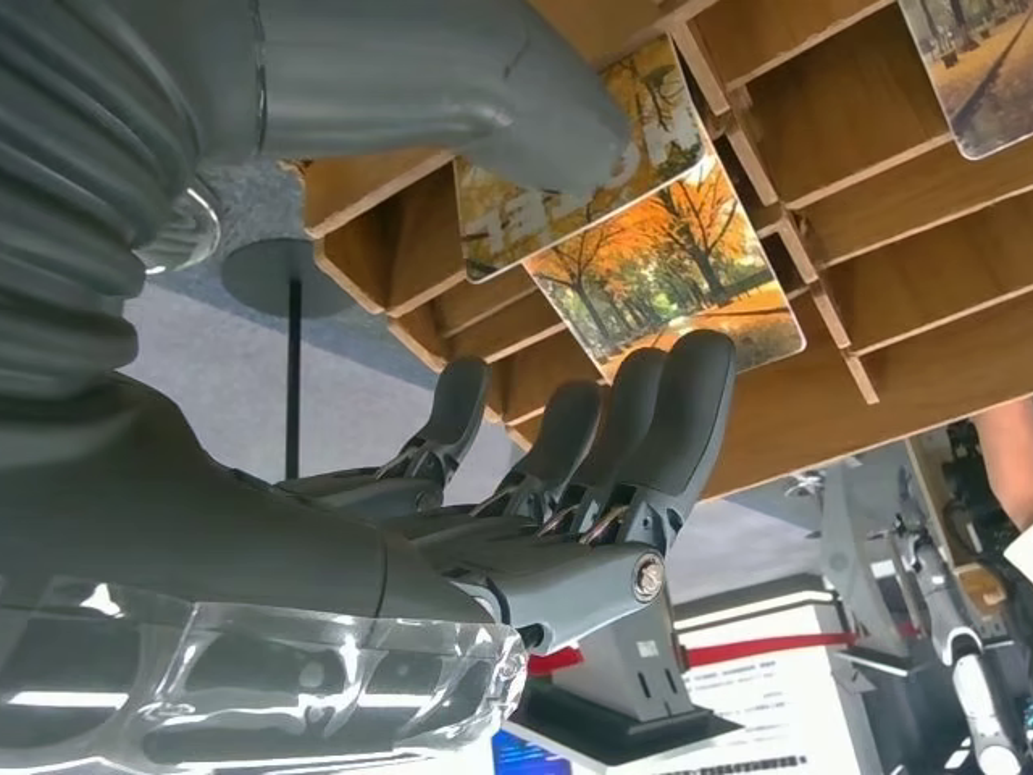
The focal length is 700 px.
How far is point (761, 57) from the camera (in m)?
0.153
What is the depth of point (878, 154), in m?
0.158
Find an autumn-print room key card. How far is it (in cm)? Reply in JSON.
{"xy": [662, 273], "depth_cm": 17.2}
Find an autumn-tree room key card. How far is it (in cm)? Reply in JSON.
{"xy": [1028, 60], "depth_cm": 14.4}
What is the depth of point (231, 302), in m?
1.456
